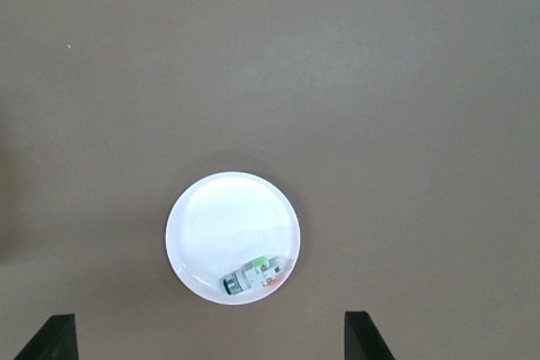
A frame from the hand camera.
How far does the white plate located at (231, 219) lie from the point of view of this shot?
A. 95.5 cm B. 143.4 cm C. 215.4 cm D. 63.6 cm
D. 63.6 cm
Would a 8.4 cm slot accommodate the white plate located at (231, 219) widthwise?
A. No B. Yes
A. No
